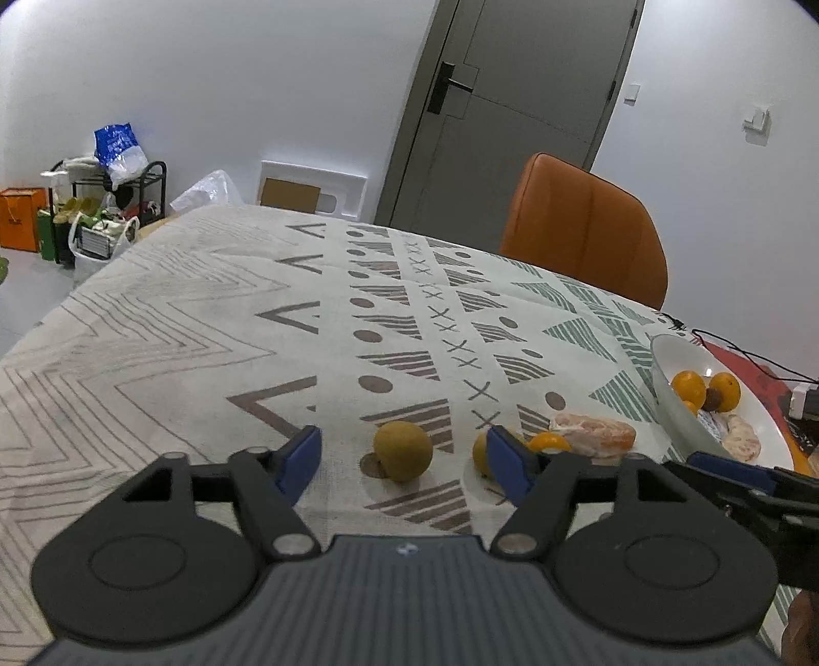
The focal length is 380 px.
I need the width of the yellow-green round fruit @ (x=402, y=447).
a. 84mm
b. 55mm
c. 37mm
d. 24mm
d.
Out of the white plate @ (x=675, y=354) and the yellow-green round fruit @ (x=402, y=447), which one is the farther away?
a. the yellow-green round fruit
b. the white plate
b.
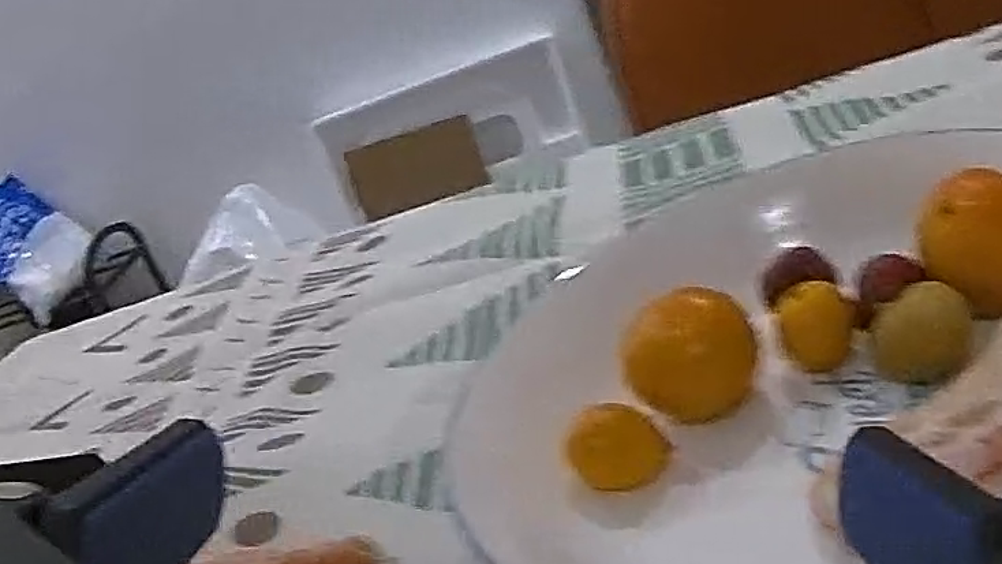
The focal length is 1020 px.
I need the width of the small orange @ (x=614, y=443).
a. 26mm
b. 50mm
a.
